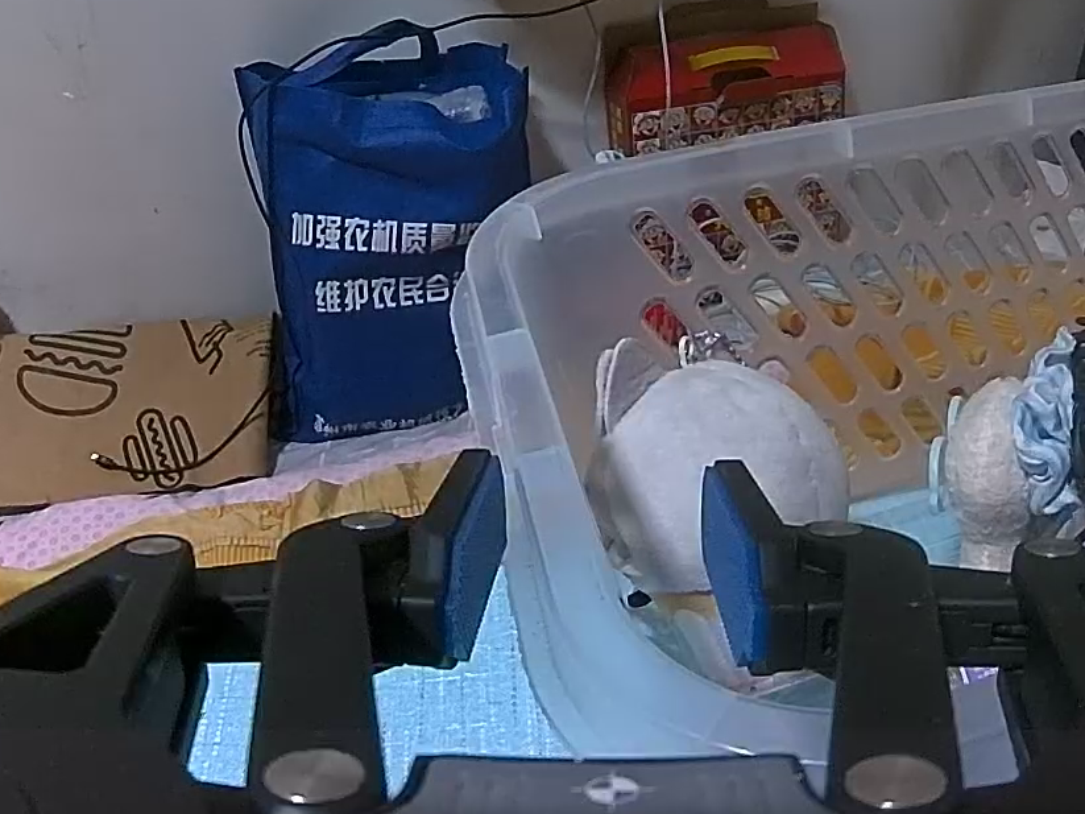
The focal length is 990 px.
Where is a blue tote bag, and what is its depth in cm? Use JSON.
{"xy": [386, 162], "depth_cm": 83.9}
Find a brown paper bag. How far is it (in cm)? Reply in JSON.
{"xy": [158, 407], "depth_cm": 89.6}
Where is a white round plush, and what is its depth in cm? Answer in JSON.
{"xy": [708, 412], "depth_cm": 23.0}
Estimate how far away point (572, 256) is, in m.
0.26
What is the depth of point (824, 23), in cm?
109.5
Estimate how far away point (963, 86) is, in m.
1.20
